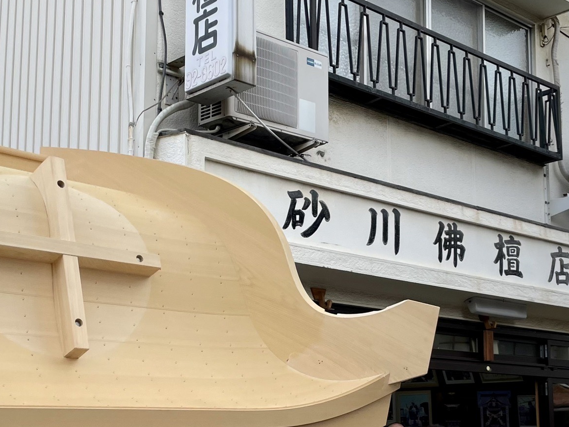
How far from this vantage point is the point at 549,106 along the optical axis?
10.1 metres

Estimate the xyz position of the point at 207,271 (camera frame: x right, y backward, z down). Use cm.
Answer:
(-25, -290, 19)

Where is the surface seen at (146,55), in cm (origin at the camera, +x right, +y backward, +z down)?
(-102, -678, -116)

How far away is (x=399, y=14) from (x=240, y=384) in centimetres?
683

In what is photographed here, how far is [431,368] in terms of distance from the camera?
8.55m

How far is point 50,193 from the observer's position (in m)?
2.60

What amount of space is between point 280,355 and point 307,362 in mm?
96

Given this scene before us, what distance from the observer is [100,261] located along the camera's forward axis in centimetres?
257

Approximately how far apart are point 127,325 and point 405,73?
20.7ft

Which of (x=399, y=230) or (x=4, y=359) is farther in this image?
(x=399, y=230)

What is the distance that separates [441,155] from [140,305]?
253 inches

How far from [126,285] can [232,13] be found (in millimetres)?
3859

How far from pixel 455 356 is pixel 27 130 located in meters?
4.52

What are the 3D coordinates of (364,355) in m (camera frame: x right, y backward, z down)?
(0.28, -3.02, 0.49)

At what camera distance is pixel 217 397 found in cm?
261

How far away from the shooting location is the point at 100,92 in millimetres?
7160

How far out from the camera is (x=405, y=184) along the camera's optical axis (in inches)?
325

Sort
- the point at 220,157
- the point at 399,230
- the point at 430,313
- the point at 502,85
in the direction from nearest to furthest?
the point at 430,313
the point at 220,157
the point at 399,230
the point at 502,85

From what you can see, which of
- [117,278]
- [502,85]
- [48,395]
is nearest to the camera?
[48,395]

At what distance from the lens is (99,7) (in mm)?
7345

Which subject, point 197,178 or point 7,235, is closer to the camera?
point 7,235

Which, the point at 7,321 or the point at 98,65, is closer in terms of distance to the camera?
the point at 7,321

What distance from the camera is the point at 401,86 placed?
8.53m
